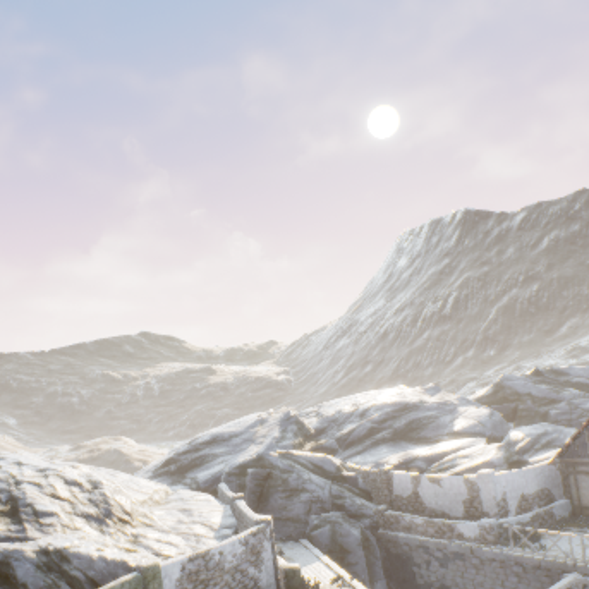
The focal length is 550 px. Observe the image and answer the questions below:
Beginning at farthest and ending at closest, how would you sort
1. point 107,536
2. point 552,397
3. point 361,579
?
point 552,397, point 361,579, point 107,536

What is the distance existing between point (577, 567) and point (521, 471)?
6.02 meters

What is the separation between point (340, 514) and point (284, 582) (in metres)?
9.17

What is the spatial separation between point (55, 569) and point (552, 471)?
79.3ft

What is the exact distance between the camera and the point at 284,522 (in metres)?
29.9

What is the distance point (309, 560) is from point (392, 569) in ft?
18.8

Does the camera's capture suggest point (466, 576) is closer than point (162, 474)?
Yes

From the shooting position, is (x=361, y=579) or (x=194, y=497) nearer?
(x=361, y=579)

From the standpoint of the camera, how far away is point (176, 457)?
1602 inches

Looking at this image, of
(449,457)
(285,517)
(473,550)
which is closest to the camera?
(473,550)

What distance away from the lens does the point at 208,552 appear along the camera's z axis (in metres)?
18.8

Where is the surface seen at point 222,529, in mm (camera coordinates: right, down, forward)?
(-3582, 11687, 25378)

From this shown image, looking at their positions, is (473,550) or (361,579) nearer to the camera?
(473,550)

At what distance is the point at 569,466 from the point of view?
2829cm

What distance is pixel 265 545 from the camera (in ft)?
69.0

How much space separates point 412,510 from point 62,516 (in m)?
18.1

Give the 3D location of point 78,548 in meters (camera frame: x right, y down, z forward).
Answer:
(-7.85, 9.31, 18.25)

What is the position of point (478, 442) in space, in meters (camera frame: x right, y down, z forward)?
(12.20, 10.38, 37.38)

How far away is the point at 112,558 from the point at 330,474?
54.2ft

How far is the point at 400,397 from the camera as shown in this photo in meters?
45.8

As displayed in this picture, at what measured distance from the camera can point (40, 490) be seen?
2406 centimetres

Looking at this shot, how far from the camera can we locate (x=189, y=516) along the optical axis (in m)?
27.0

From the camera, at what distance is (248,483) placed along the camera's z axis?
3137 cm
